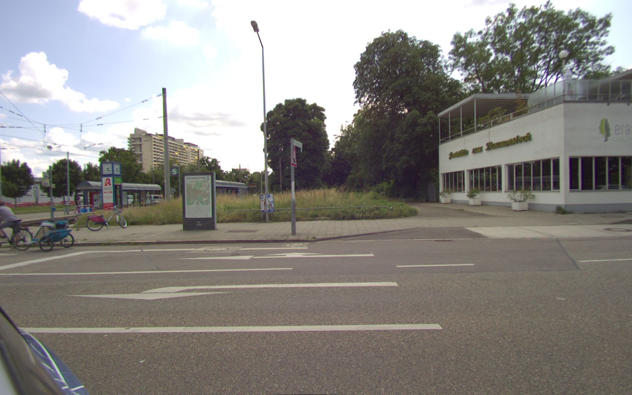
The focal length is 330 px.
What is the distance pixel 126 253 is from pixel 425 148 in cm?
2517

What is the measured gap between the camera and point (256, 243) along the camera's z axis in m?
11.0

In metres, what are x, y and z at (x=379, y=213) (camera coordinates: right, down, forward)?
(3.27, 0.78, 15.72)

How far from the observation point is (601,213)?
47.1ft

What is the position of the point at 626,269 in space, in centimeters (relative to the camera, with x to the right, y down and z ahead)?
(513, 116, 535)

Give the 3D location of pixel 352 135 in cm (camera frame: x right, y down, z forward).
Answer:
(684, -992, 5473)

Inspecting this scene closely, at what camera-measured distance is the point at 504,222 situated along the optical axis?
44.9ft

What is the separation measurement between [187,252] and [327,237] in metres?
4.56

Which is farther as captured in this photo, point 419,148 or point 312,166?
point 312,166

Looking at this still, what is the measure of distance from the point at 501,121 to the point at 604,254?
1486 cm

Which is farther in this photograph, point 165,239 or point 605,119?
point 605,119

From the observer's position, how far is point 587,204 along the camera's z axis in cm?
1477

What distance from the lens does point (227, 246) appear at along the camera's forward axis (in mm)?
10765

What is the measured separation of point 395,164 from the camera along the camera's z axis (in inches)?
1203

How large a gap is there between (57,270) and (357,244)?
759 centimetres

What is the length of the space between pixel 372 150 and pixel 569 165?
24518mm

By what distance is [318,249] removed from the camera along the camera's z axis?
362 inches

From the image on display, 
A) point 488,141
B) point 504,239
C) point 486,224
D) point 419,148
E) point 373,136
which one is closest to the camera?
point 504,239

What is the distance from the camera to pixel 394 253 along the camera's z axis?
7975 millimetres

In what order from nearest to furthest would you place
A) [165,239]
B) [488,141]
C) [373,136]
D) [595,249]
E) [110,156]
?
1. [595,249]
2. [165,239]
3. [488,141]
4. [373,136]
5. [110,156]

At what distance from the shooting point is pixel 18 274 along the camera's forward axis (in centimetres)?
687

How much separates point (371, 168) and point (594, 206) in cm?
2208

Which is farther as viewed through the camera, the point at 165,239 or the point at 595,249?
the point at 165,239
